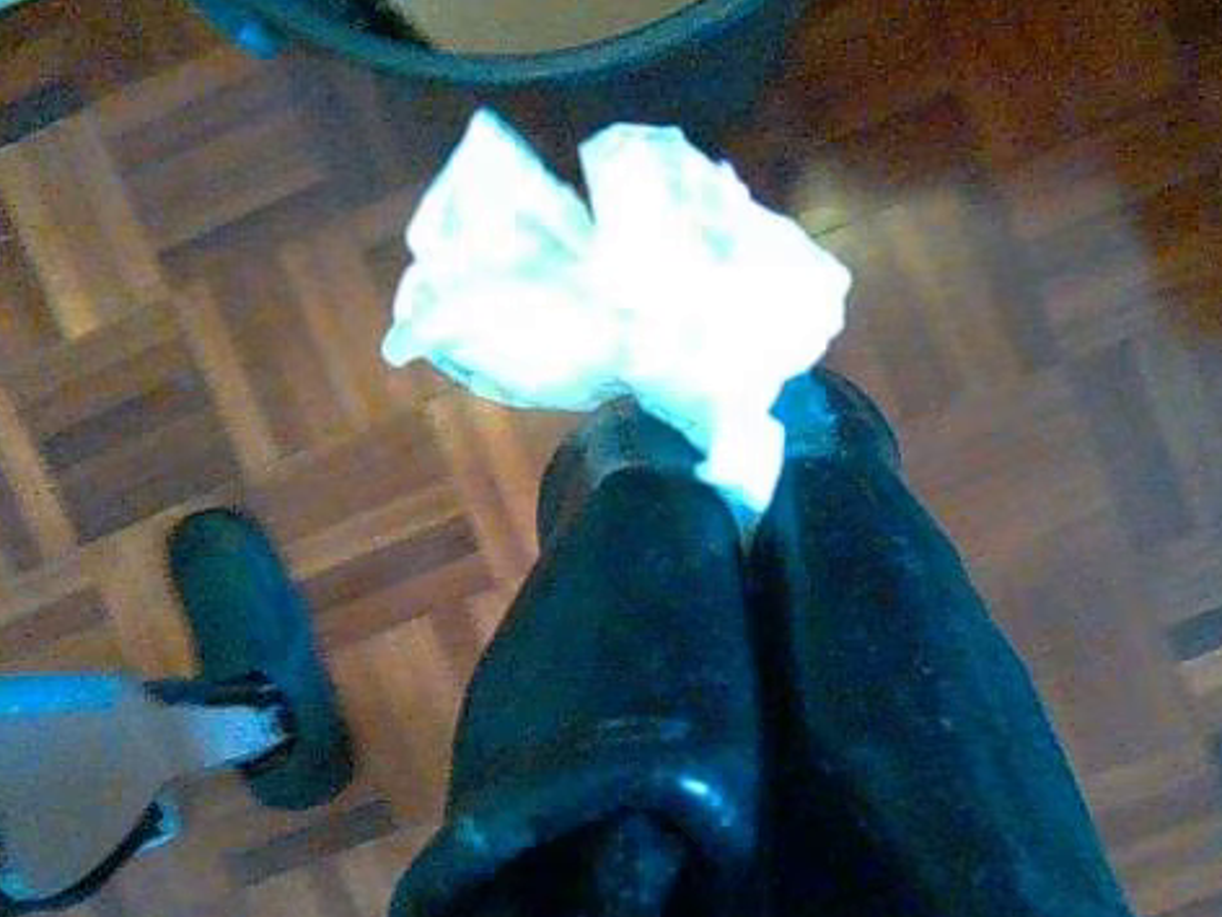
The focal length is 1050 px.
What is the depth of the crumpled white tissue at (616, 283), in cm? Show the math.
Real size ≈ 3.3 cm
Edge pixels: (424, 196), (808, 370)
Apparent size = √((808 - 424)² + (370 - 196)²) = 422 px
Depth = focal length × real size / apparent size = 1050 × 3.3 / 422 = 8.2 cm
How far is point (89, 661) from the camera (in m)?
0.665
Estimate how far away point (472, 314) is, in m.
0.080
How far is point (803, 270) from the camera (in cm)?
7.8
